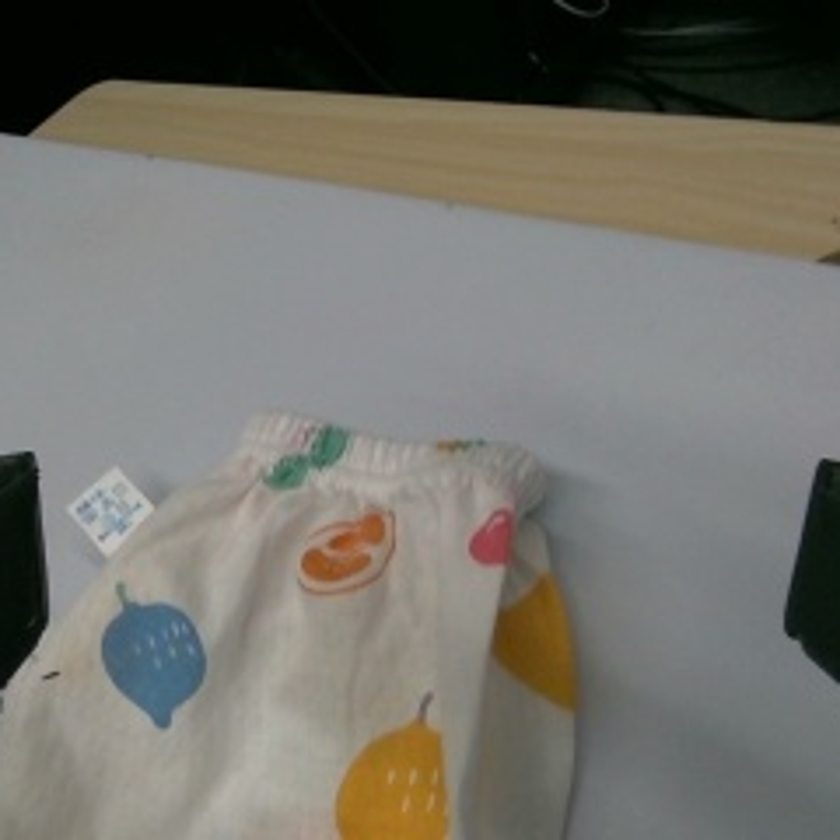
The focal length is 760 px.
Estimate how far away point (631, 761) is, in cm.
16.2
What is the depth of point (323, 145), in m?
0.416
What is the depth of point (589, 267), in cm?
25.8
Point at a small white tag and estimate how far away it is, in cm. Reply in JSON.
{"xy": [110, 509], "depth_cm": 24.7}
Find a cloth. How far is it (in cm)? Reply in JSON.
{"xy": [299, 680], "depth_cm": 18.2}
